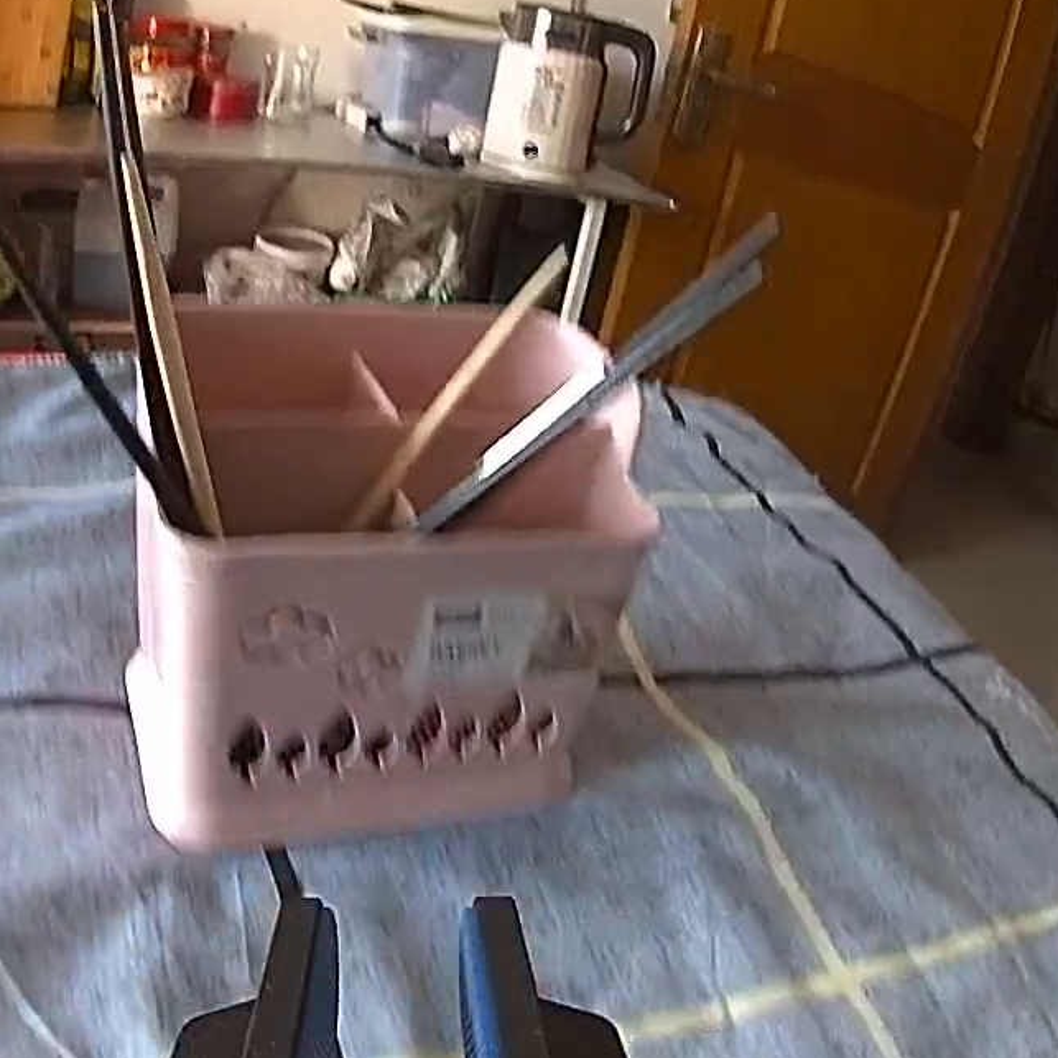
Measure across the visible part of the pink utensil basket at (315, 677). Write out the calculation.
Physical size ≈ 17.1 cm
Edges: (392, 308), (392, 828)
Apparent size = 828 - 308 = 520 px
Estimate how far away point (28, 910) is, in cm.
27.2
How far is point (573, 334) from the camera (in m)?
0.328
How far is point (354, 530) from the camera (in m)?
0.300
